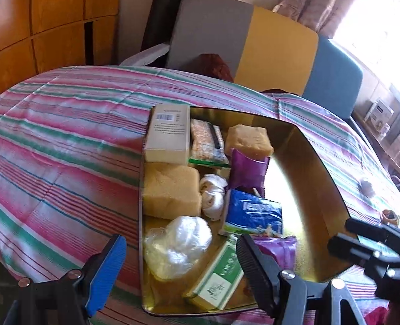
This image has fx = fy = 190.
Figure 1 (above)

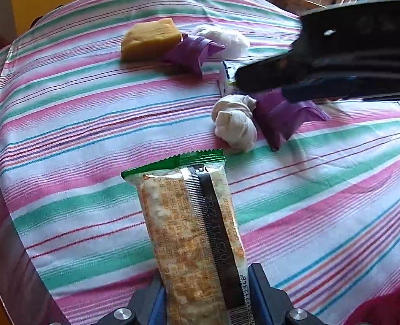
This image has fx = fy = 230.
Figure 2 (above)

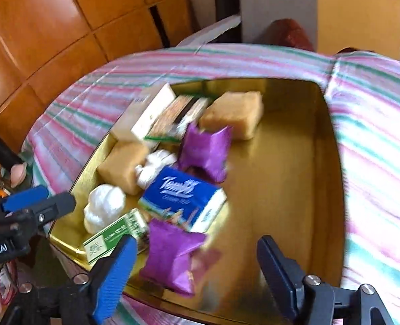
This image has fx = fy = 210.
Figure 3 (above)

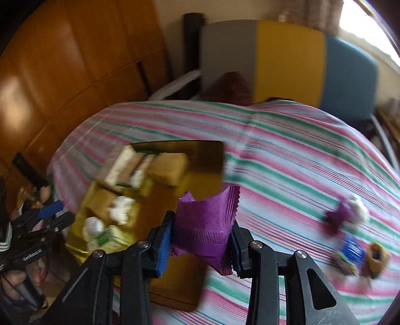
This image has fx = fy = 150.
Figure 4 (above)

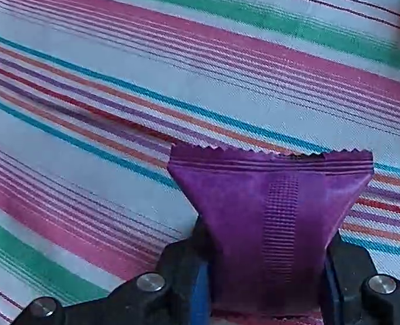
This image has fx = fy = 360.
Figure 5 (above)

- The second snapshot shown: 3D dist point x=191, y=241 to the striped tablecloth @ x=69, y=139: 14 centimeters.
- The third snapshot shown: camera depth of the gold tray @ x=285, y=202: 19 centimeters.
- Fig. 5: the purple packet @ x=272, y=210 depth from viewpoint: 9 centimeters.
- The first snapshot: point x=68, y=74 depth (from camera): 45 centimeters.
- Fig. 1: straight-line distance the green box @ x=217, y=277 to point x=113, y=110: 34 centimeters.
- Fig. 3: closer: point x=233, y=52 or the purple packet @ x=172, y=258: The purple packet @ x=172, y=258.
